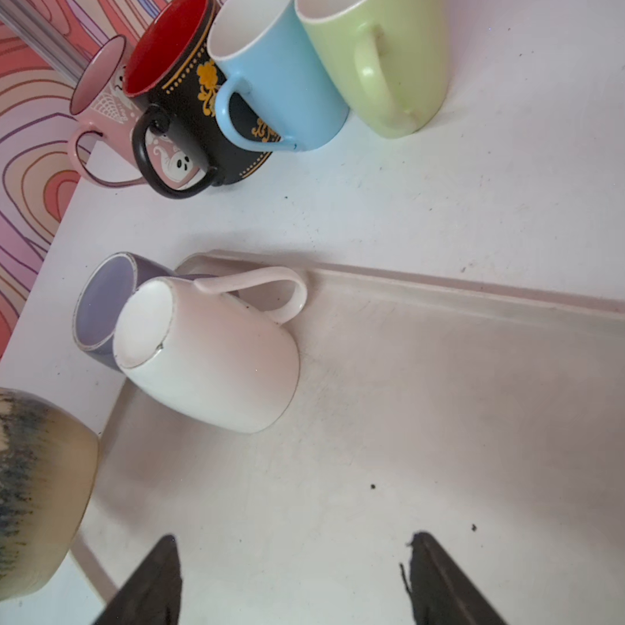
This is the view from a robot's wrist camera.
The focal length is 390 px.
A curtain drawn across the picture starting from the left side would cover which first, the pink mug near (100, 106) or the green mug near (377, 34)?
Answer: the pink mug
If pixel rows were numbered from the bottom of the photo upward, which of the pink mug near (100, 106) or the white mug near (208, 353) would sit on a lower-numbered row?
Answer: the white mug
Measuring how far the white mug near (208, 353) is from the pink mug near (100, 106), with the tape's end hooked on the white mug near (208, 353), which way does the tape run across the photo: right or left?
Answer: left
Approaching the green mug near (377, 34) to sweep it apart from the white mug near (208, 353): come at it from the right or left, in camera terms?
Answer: left
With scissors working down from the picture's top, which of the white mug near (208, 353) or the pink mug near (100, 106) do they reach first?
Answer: the pink mug
